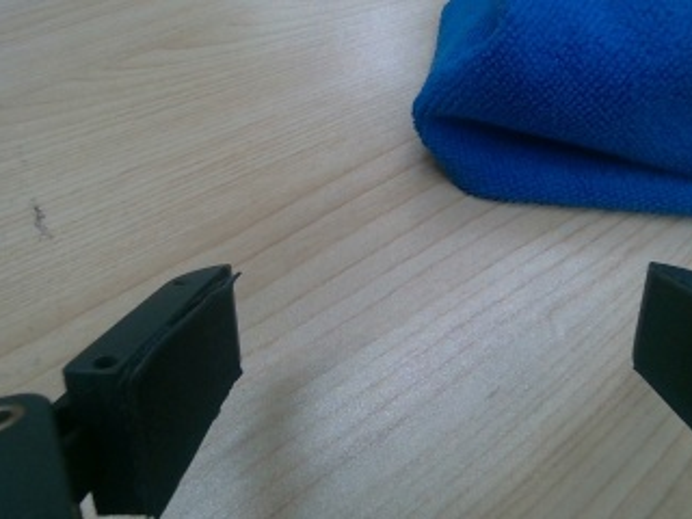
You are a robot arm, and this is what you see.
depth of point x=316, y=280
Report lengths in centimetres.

I'd estimate 13.6 centimetres.

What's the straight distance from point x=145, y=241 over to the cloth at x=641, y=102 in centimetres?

Around 14.8 centimetres.

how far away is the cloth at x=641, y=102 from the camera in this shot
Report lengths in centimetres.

Its depth is about 12.0 centimetres.

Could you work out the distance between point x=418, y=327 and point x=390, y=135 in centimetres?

About 7.4 centimetres.

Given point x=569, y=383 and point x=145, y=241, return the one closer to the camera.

Point x=569, y=383.

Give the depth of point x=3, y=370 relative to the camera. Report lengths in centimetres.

12.9 centimetres from the camera.

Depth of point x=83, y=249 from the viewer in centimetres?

Around 14.8 centimetres.

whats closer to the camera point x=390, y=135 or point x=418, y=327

point x=418, y=327

